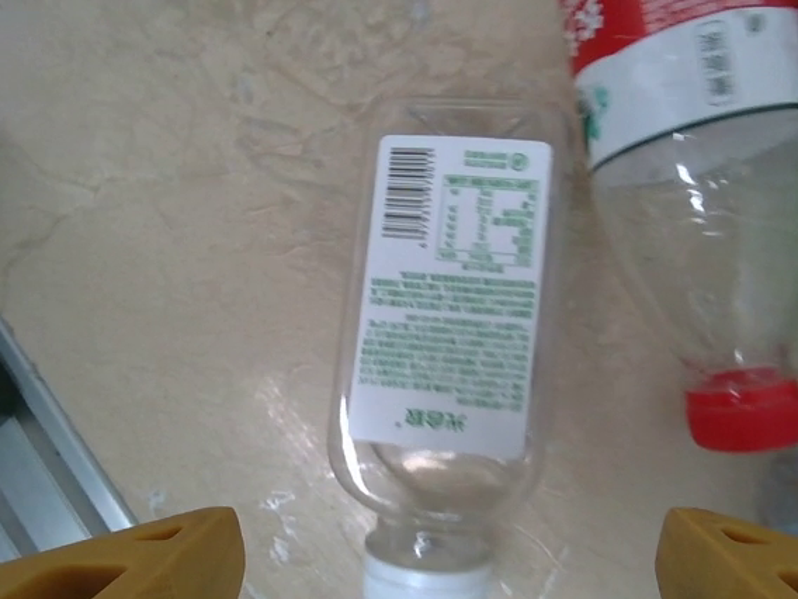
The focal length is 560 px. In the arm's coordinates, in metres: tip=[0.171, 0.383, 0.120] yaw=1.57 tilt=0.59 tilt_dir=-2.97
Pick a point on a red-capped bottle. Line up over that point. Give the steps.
Red-capped bottle: pixel (703, 227)
Spot straight below the gripper: (480, 475)
Gap right in the image ≈ 0.063 m
Gap up in the image ≈ 0.070 m
Image right, in the arm's axes = (cos(yaw), sin(yaw)) = (cos(1.57), sin(1.57)) = (0.001, 1.000)
Image up, in the arm's axes = (-sin(yaw), cos(yaw)) = (-1.000, 0.001)
Move = gap right × image right + gap up × image up = 0.063 × (0.001, 1.000) + 0.070 × (-1.000, 0.001) = (-0.070, 0.063) m
Goal = tip + move = (0.171, 0.383) + (-0.070, 0.063) = (0.101, 0.446) m
Distance to move = √((-0.070)² + 0.063²) = 0.094 m
Already lined up (within 0.02 m)? 0.094 ≥ 0.02, so no
